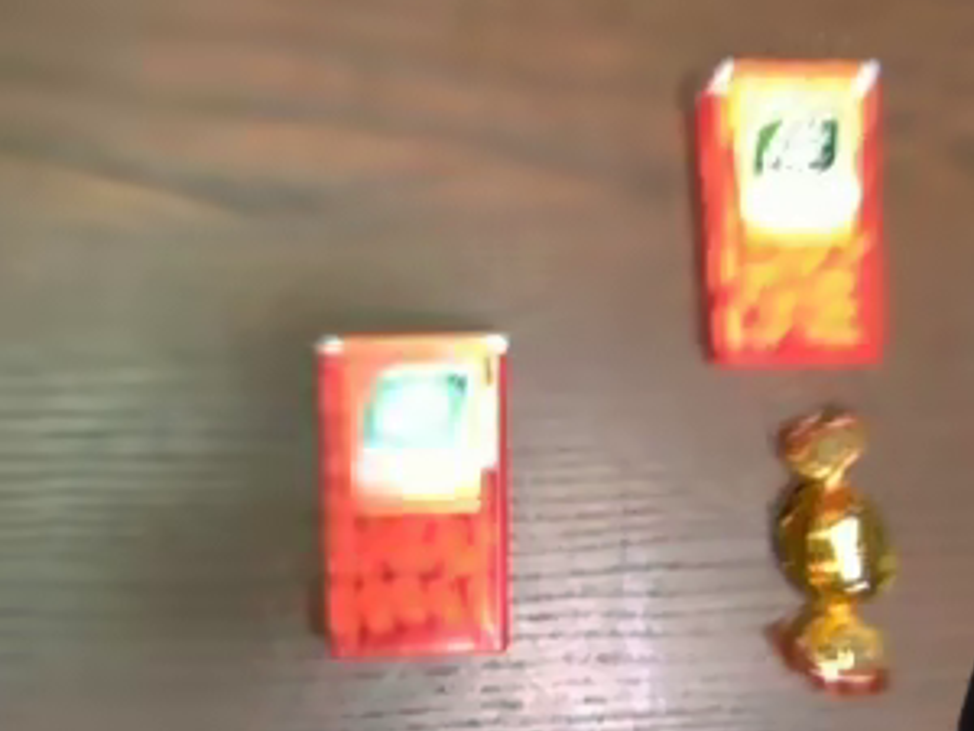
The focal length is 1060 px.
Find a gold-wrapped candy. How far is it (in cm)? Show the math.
Pixel: (832, 534)
Endpoints: (836, 414), (836, 693)
Span in pixels = 693 - 414 = 279 px
True span ≈ 5.9 cm
Distance = focal length · true span / span in pixels = 1060 · 5.9 / 279 = 22.4 cm
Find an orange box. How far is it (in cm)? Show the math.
Pixel: (790, 112)
Endpoints: (786, 61), (795, 367)
Span in pixels = √((795 - 786)² + (367 - 61)²) = 306 px
True span ≈ 6.6 cm
Distance = focal length · true span / span in pixels = 1060 · 6.6 / 306 = 22.9 cm
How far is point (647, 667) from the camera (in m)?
0.224
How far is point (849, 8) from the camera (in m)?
0.245
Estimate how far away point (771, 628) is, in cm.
22.9
